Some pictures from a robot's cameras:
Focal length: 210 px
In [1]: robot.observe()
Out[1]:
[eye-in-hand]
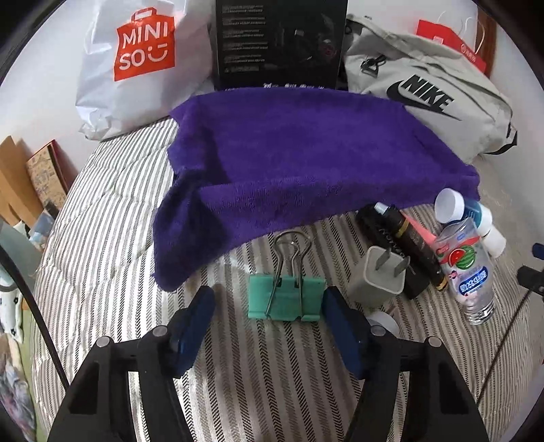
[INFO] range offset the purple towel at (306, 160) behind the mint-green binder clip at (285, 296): 0.078 metres
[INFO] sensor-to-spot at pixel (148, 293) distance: 0.120 metres
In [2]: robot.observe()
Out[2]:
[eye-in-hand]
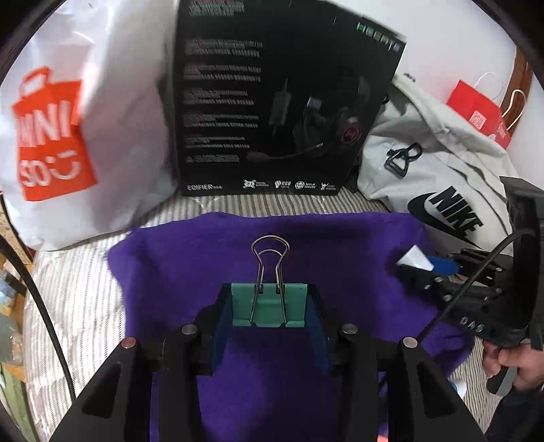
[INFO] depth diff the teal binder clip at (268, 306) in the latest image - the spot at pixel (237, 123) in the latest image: -0.061 metres
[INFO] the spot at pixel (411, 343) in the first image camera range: 0.064 metres
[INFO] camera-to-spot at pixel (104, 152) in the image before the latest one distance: 0.222 metres
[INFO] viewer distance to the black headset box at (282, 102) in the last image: 0.160 metres
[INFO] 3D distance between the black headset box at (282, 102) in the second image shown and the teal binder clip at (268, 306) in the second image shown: 0.168 metres
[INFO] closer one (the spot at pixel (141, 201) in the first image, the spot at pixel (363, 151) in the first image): The spot at pixel (141, 201) in the first image
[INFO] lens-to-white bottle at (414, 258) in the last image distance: 0.166 metres
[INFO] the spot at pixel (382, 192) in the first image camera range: 0.140 metres
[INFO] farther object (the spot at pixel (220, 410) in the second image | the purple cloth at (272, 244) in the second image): The purple cloth at (272, 244) in the second image
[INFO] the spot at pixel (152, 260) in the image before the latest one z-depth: 0.134 metres
